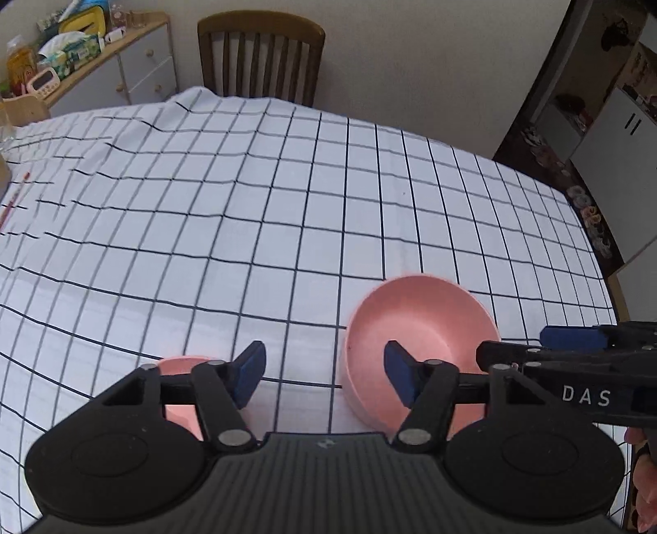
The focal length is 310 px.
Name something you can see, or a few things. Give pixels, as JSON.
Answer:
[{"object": "smaller pink dish", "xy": [181, 368]}]

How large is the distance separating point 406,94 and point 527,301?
93.1cm

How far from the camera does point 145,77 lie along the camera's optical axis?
69.1 centimetres

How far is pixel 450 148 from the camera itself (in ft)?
1.31

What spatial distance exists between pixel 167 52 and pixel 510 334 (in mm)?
1200

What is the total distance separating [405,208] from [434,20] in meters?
0.84

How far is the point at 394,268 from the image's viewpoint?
27.7 cm

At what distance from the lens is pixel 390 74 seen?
0.87 m

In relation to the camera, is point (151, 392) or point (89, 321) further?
point (89, 321)

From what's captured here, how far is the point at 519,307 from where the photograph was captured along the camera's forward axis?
0.896ft

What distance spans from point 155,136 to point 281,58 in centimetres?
66.7

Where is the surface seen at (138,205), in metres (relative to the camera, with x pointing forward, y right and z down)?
(0.279, -0.199, -0.073)

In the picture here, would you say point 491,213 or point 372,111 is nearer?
point 491,213

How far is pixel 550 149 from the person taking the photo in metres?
1.93

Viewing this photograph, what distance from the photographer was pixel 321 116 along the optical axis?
1.285 feet

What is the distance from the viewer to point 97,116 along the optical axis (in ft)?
1.15

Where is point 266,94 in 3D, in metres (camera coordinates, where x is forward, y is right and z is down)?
(0.913, -0.200, -0.612)

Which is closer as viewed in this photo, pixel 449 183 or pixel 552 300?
pixel 552 300
